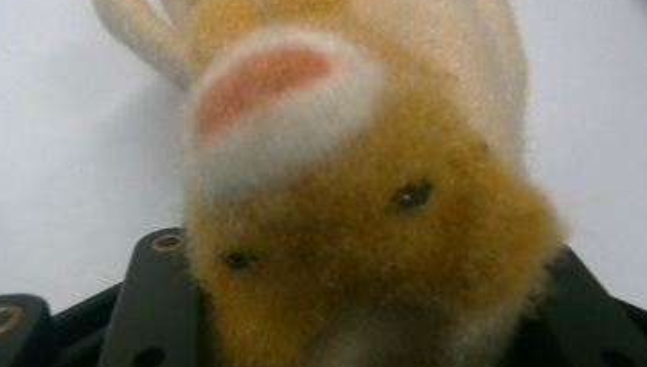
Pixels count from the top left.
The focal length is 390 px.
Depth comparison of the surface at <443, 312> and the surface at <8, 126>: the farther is the surface at <8, 126>.
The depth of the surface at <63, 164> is 13.7cm.
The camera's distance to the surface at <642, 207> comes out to 16.2cm.
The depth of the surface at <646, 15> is 18.9cm.
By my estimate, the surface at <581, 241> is 15.5cm from the camera.
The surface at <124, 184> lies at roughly 13.8cm from the camera.
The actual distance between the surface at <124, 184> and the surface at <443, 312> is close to 12.0cm.
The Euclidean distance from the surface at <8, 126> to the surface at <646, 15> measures 27.7cm.
